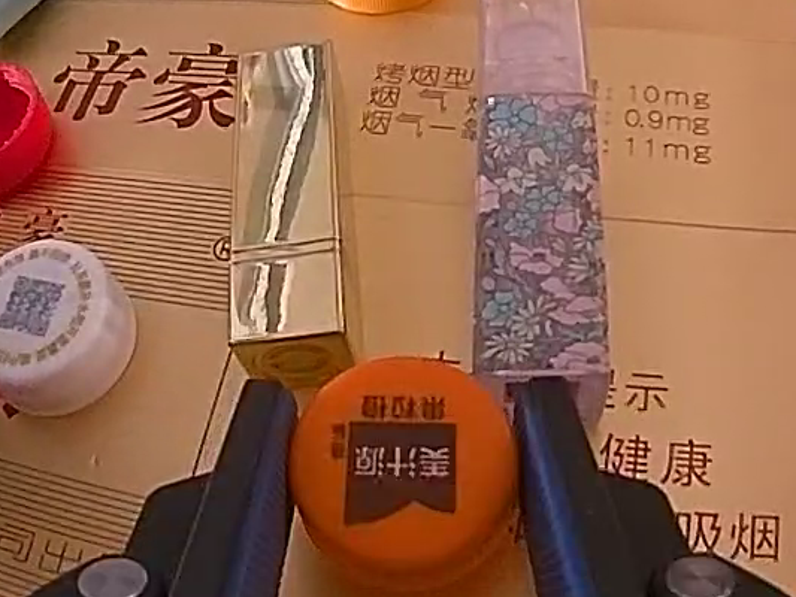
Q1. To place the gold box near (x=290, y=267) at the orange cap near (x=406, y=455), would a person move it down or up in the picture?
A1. down

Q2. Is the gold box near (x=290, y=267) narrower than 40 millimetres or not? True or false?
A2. true

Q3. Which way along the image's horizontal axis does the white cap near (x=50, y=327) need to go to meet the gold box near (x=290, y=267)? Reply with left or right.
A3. right

